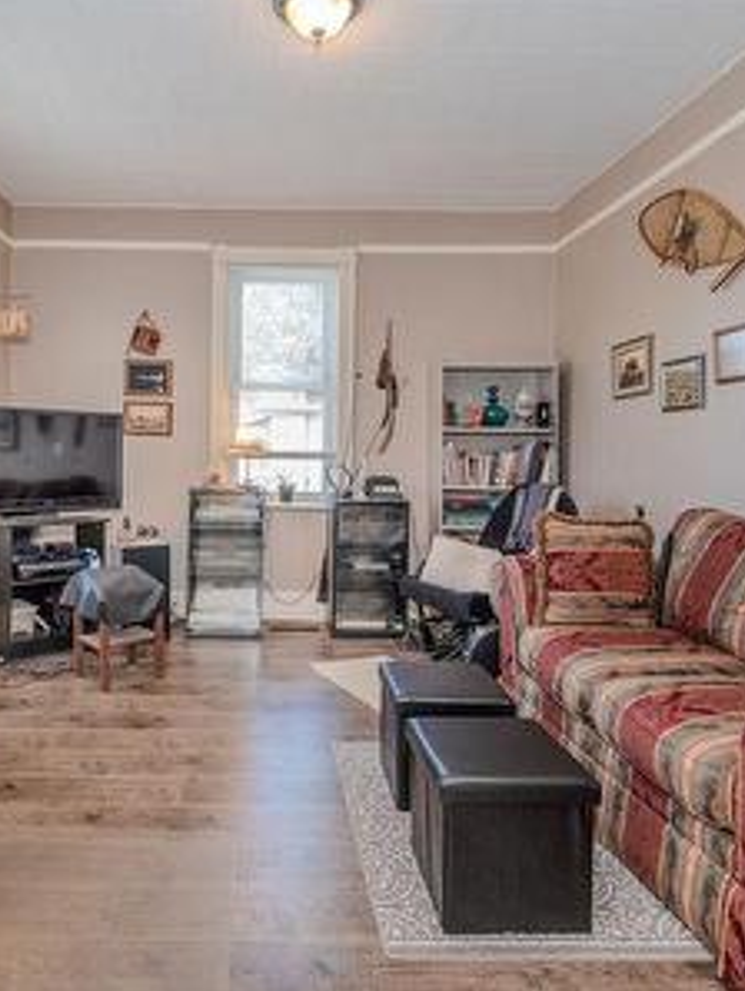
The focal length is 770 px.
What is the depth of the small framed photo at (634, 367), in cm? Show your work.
Edge pixels: (632, 337), (632, 398)
Actual span ≈ 32.7 cm
Span in the image = 398 - 337 = 61 px
Distance = focal length * actual span / span in the image = 770 * 32.7 / 61 = 412.8 cm
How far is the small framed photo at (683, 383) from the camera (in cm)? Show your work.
Edge pixels: (685, 356), (685, 412)
Actual span ≈ 26.1 cm
Span in the image = 412 - 356 = 56 px
Distance = focal length * actual span / span in the image = 770 * 26.1 / 56 = 358.9 cm
